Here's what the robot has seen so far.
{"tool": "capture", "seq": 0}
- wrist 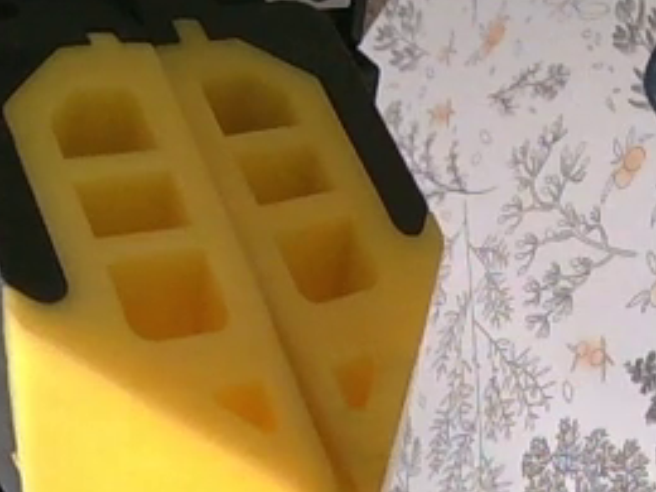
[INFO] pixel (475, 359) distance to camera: 418 millimetres
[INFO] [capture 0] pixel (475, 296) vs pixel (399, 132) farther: pixel (399, 132)
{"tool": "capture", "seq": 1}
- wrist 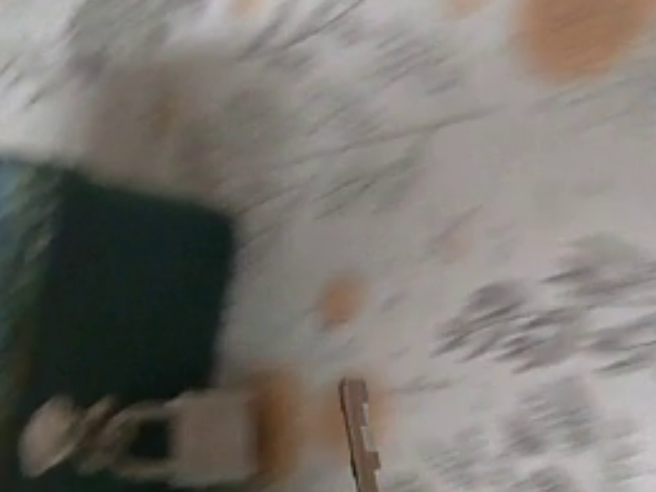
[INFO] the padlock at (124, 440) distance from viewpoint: 331 millimetres
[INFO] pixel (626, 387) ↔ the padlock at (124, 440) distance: 170 millimetres
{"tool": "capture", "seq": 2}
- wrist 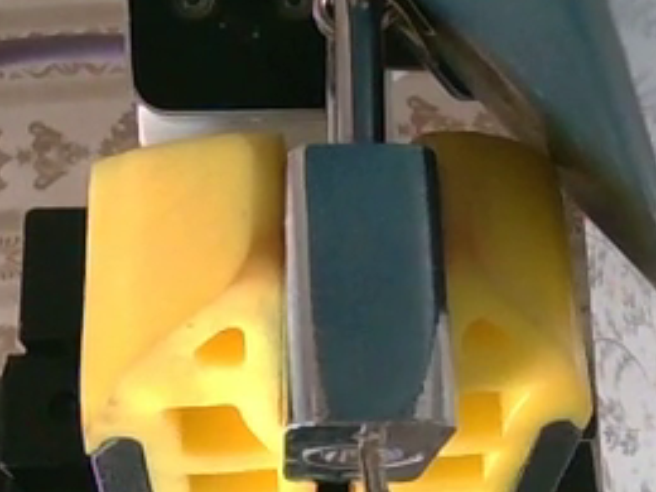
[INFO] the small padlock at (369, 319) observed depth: 84 millimetres
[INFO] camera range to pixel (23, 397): 164 millimetres
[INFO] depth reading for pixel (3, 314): 718 millimetres
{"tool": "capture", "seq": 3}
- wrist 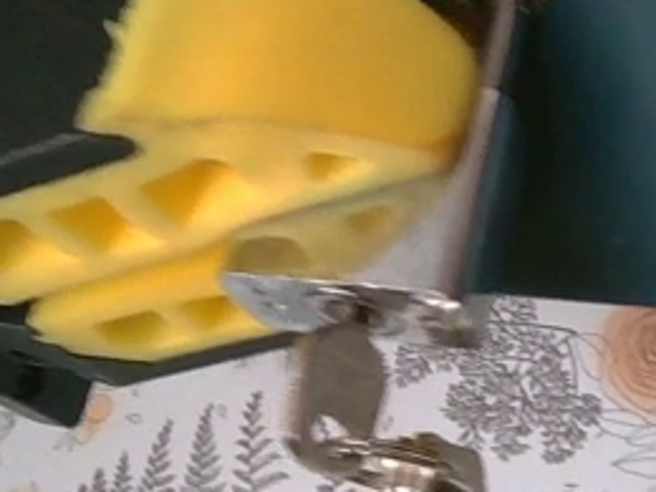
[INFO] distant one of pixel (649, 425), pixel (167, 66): pixel (649, 425)
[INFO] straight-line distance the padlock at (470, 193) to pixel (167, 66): 34 millimetres
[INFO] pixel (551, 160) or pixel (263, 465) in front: pixel (551, 160)
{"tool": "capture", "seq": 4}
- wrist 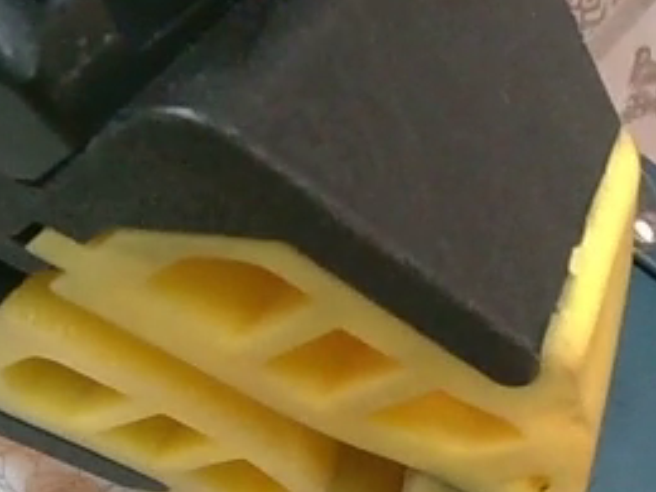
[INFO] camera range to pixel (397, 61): 75 millimetres
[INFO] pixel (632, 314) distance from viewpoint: 139 millimetres
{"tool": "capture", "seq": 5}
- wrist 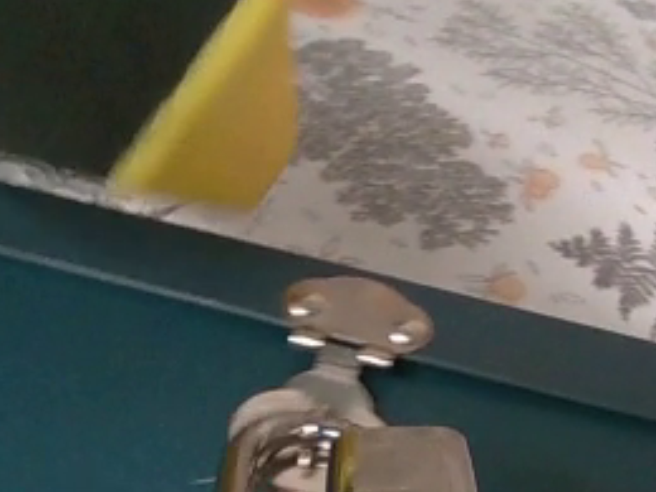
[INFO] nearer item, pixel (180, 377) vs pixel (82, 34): pixel (82, 34)
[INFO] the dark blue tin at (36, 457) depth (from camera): 138 millimetres
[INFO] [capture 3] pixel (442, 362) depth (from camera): 307 millimetres
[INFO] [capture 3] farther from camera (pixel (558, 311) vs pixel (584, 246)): pixel (558, 311)
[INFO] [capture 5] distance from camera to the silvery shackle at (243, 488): 119 millimetres
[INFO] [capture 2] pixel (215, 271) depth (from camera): 94 millimetres
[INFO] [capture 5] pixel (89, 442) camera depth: 139 millimetres
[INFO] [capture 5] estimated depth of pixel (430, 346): 147 millimetres
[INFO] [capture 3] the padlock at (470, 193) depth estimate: 107 millimetres
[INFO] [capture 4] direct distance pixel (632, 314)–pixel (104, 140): 97 millimetres
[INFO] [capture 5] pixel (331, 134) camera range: 384 millimetres
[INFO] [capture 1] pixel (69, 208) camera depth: 317 millimetres
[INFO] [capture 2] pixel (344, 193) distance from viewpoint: 88 millimetres
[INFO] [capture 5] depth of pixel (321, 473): 129 millimetres
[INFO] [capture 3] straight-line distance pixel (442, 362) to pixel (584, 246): 189 millimetres
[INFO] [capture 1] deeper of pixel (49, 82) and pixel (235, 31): pixel (49, 82)
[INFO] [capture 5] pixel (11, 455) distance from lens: 138 millimetres
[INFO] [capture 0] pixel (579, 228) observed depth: 390 millimetres
